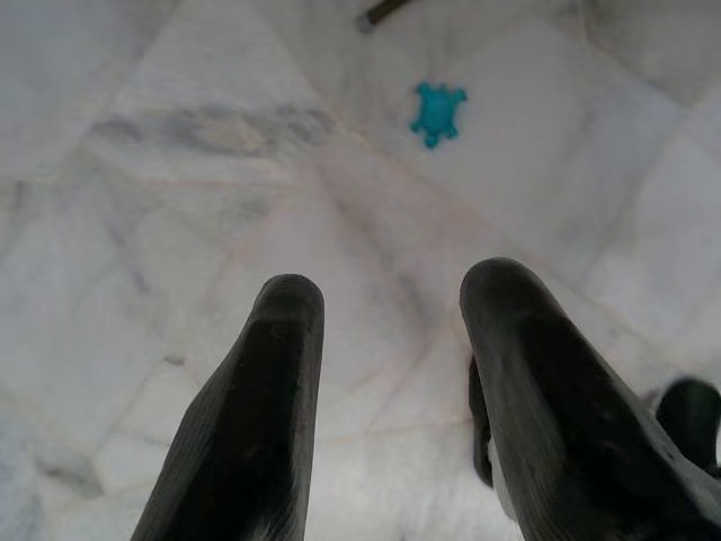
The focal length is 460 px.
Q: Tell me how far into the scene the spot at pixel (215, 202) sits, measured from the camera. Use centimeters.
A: Depth: 71.5cm.
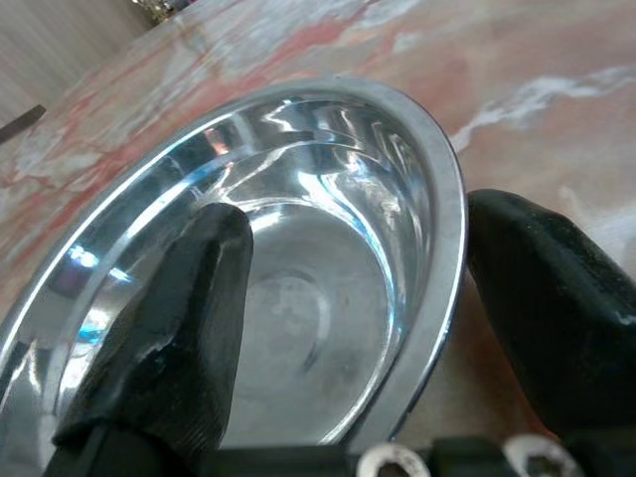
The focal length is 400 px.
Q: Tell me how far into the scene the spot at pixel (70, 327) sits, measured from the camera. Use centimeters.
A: Depth: 15.1cm.
